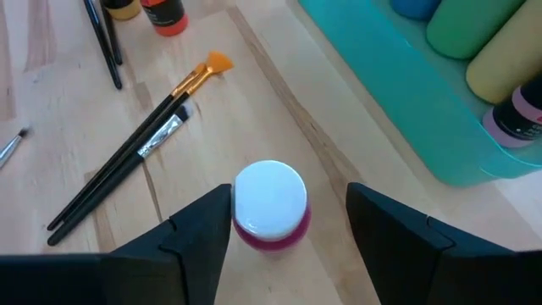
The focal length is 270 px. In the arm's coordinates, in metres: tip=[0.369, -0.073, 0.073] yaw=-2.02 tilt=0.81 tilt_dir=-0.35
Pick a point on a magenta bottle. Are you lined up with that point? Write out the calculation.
Magenta bottle: at (271, 207)
Where the gripper would land if lowered straight down: (294, 196)
Offset right in the picture ≈ -0.007 m
Offset up in the picture ≈ -0.008 m
Picture right, in the arm's axes = (cos(yaw), sin(yaw)) = (cos(-2.02), sin(-2.02)) = (-0.434, -0.901)
Picture up, in the arm's axes = (-sin(yaw), cos(yaw)) = (0.901, -0.434)
Move = offset right * picture right + offset up * picture up = -0.007 * (-0.434, -0.901) + (-0.008) * (0.901, -0.434) = (-0.004, 0.010) m
Target = tip + move = (0.369, -0.073) + (-0.004, 0.010) = (0.365, -0.063) m
Distance to move = sqrt((-0.004)^2 + 0.010^2) = 0.011 m
Lined up (within 0.02 m)? 0.011 < 0.02, so yes
